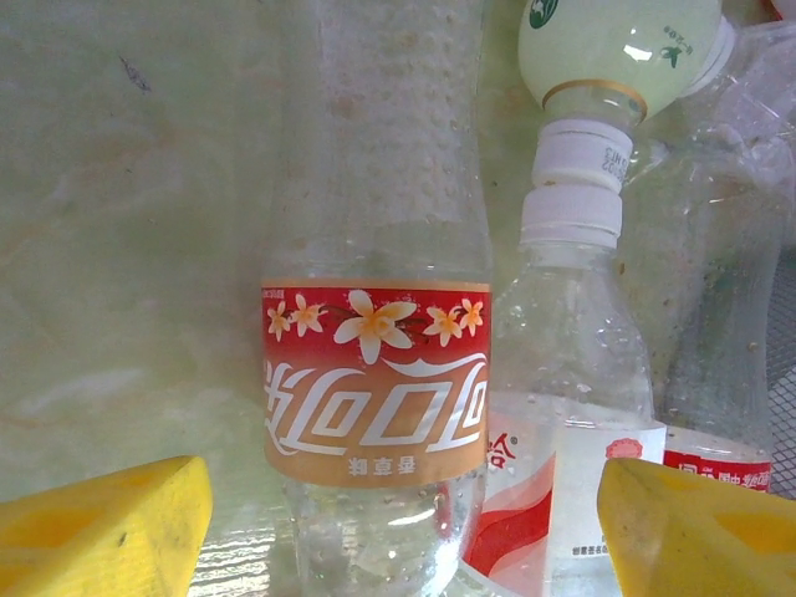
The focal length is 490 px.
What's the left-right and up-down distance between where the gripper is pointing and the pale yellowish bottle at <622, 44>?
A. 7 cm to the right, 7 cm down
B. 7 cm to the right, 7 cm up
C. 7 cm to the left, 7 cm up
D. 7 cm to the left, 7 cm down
B.
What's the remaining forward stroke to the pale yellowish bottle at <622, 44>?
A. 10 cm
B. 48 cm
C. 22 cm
A.
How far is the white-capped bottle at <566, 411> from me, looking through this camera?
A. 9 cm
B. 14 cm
B.
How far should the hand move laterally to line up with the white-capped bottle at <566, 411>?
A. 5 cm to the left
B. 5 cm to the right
B.
